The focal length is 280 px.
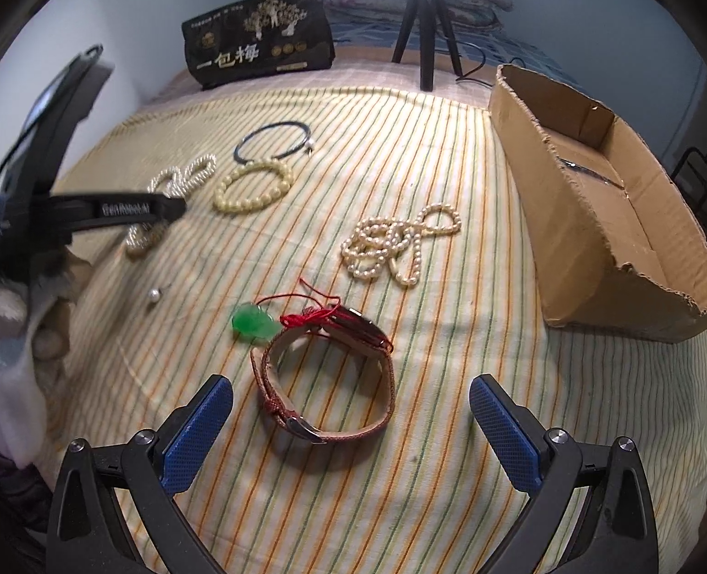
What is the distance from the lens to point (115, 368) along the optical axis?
12.7cm

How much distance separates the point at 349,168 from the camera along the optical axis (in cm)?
19.0

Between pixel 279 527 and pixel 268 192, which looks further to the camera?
pixel 268 192

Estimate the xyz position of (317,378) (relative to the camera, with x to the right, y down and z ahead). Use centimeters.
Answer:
(-1.7, 4.2, 12.4)

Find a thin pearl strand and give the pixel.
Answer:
[398, 247]

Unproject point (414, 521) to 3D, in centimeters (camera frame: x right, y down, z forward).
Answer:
(2.7, 10.1, 8.9)

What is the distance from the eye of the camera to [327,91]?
0.863 ft

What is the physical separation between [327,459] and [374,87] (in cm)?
32.9

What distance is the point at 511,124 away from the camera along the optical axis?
0.519ft

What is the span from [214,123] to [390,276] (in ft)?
0.90

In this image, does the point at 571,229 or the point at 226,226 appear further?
the point at 226,226

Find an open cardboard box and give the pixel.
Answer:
[600, 196]

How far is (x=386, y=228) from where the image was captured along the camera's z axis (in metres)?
0.16

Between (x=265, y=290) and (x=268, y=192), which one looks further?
(x=268, y=192)

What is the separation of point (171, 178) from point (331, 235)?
182 millimetres

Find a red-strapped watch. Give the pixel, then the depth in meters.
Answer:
[330,380], 0.123 meters

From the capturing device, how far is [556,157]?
10.1 centimetres

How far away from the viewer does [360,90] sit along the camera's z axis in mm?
254

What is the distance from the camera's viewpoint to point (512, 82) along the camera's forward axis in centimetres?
19.9

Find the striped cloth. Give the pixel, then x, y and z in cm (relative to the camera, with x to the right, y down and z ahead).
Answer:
(403, 471), at (2.2, 7.9, 10.1)

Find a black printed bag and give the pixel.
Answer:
[261,41]

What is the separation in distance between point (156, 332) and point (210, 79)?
433 millimetres
